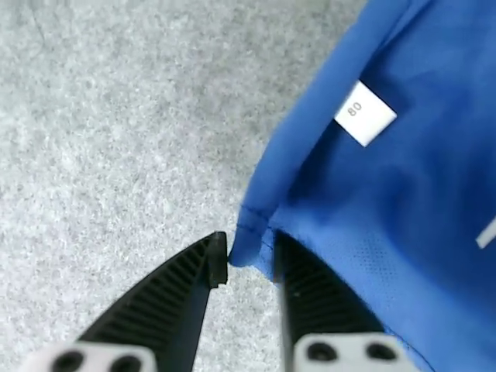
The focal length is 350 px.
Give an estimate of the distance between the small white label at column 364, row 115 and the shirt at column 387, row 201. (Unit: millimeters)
31
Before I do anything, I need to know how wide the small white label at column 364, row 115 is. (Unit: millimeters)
16
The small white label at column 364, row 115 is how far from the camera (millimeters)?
121
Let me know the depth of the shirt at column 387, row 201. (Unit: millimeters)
123
